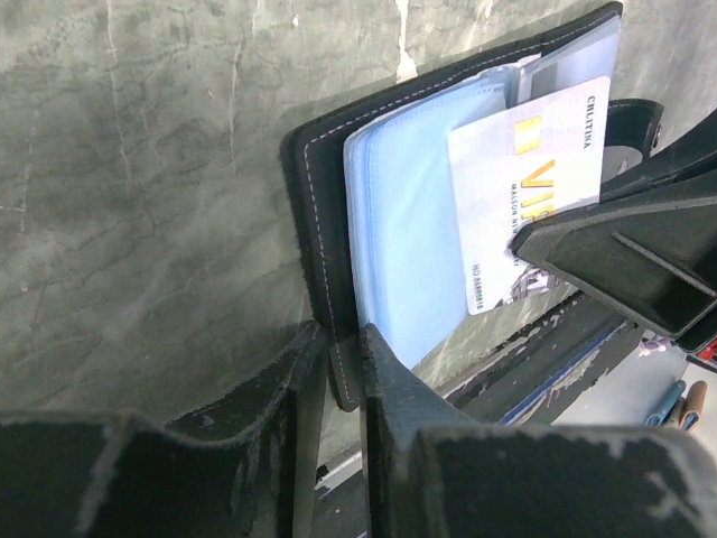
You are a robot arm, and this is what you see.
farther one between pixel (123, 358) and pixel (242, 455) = pixel (123, 358)
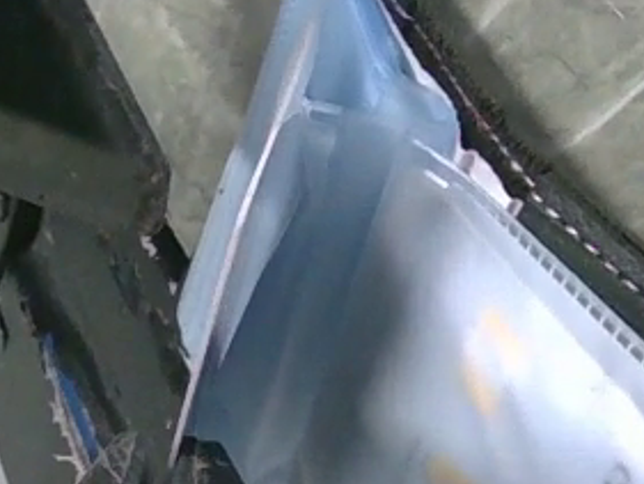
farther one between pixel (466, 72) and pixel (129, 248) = pixel (129, 248)
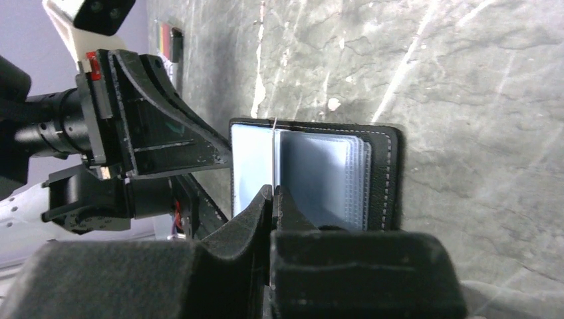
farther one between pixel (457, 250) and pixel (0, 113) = pixel (0, 113)
